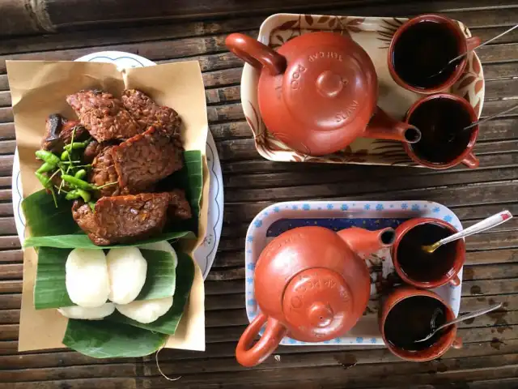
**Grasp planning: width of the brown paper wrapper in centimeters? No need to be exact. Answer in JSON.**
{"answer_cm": 19}

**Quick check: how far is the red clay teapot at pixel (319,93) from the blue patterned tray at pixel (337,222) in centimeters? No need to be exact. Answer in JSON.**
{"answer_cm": 17}

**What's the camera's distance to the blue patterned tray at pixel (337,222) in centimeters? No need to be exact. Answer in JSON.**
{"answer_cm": 73}

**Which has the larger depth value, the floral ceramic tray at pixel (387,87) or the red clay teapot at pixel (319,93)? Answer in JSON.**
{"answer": "floral ceramic tray"}

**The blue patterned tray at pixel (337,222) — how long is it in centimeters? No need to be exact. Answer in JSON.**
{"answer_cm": 23}

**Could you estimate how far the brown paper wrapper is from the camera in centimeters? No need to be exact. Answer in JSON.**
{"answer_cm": 70}

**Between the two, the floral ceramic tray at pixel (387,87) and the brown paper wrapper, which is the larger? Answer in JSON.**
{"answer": "brown paper wrapper"}

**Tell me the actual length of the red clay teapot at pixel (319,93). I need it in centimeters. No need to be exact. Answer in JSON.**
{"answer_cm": 19}

